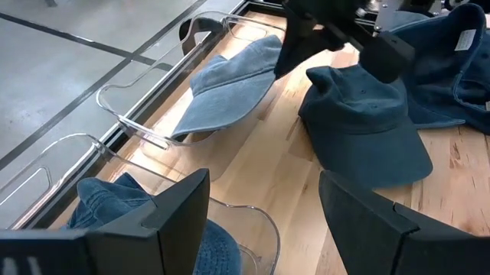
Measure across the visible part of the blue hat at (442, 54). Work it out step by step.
Real size ≈ 17.1 cm
Endpoints: (437, 17), (454, 125)
Apparent size = √((454 - 437)² + (125 - 17)²) = 109 px
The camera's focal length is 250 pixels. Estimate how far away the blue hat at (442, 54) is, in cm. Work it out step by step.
Distance = focal length × real size / apparent size = 250 × 17.1 / 109 = 39.2 cm
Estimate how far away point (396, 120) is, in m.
0.331
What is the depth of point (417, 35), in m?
0.396
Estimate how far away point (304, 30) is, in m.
0.255
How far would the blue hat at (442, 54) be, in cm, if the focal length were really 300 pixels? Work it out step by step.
Distance = focal length × real size / apparent size = 300 × 17.1 / 109 = 47.1 cm
